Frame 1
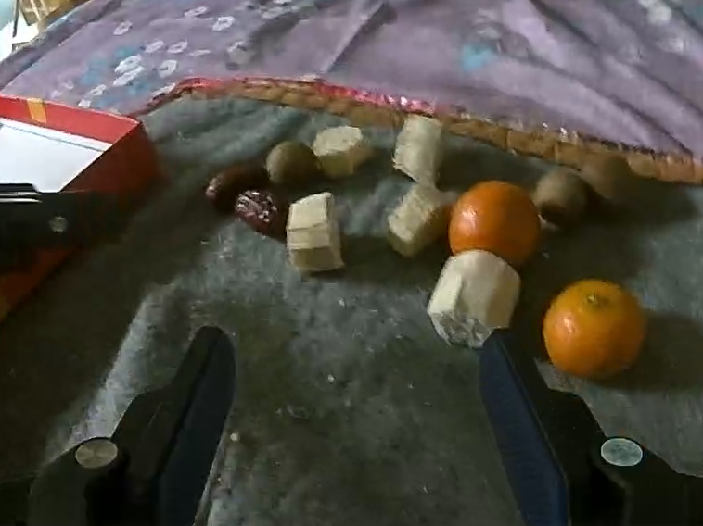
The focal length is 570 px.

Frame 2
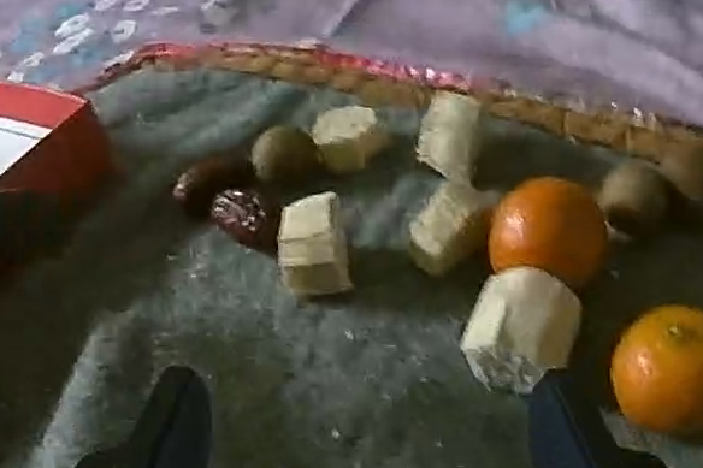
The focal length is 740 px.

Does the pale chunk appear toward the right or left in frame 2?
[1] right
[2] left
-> [1] right
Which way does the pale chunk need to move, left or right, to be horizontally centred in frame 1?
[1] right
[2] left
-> [2] left
